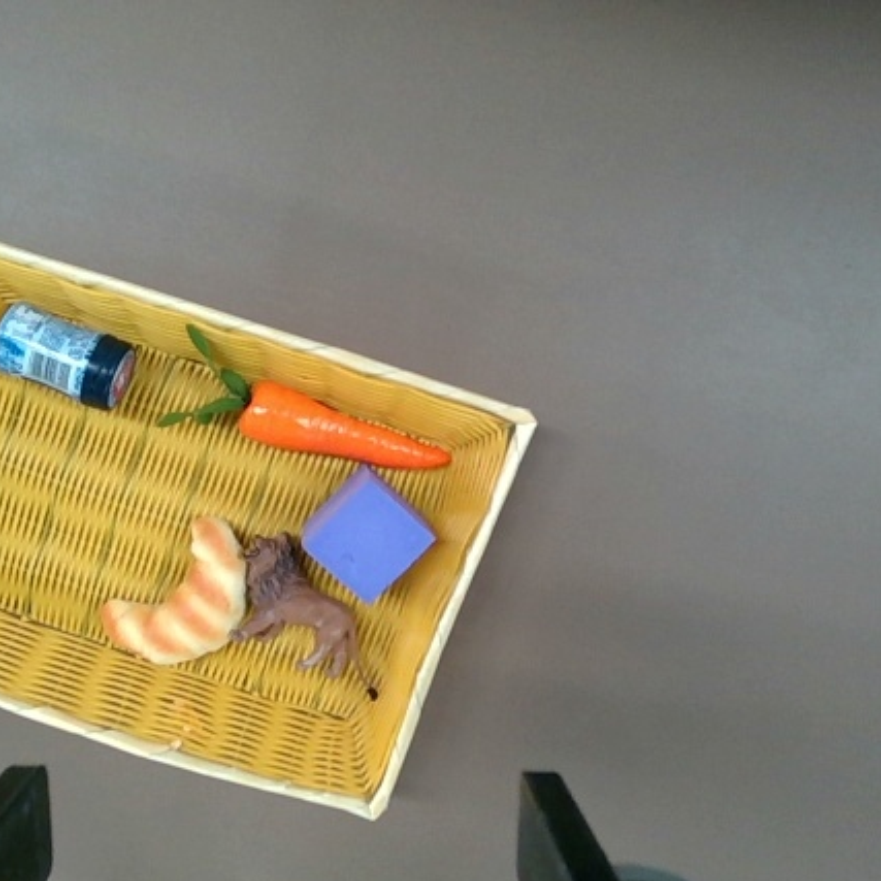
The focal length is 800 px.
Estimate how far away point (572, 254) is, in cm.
53.5
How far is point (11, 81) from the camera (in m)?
0.53
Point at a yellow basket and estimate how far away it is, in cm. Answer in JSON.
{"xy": [21, 506], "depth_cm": 56.3}
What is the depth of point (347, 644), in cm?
55.5
